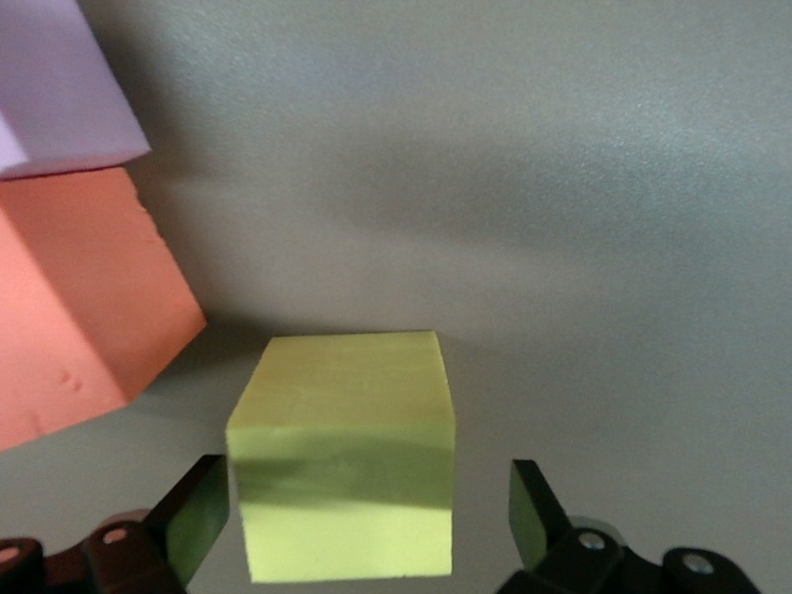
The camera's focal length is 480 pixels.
* **Hand cam up/down from the tool axis for the purple block near x=67, y=118:** Up.
* **the orange block near x=100, y=308 from gripper fingertips:** 0.099 m.
* **gripper-frame offset to the pale green block near x=339, y=433:** Left: 0.006 m; up: 0.029 m; back: 0.030 m.
